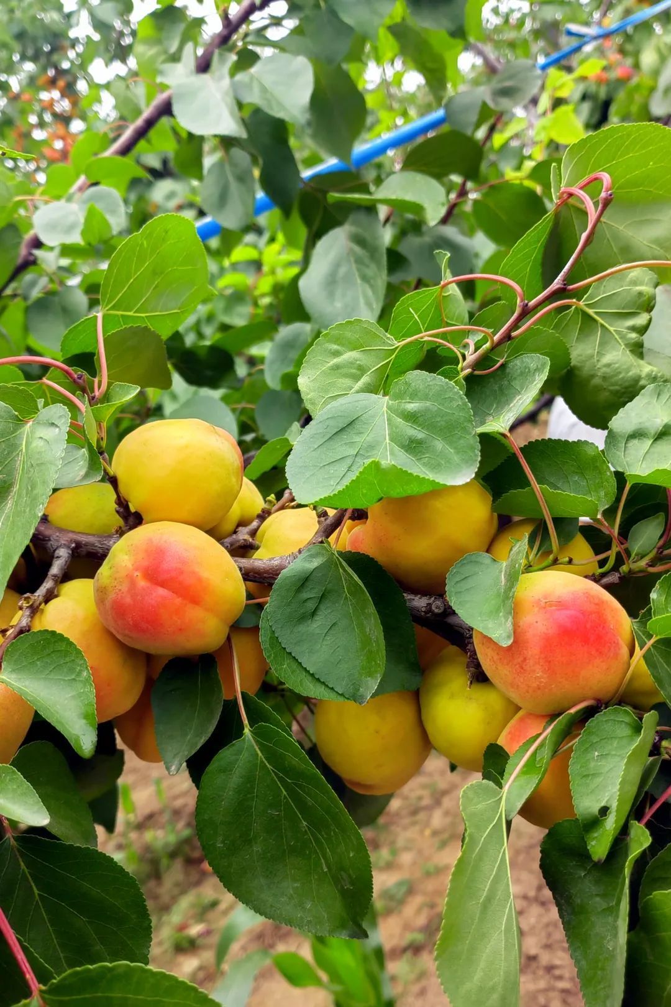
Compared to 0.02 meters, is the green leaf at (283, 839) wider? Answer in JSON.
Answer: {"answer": true}
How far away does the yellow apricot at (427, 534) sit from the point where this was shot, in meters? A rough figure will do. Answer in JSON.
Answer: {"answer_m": 0.34}
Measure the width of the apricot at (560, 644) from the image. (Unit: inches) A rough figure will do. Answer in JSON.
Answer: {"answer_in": 2}
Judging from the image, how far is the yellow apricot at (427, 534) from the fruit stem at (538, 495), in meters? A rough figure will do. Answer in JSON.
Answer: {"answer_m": 0.04}
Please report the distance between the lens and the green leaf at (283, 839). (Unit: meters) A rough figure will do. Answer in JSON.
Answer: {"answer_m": 0.34}
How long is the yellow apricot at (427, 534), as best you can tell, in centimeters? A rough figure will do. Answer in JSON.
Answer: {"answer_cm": 5}
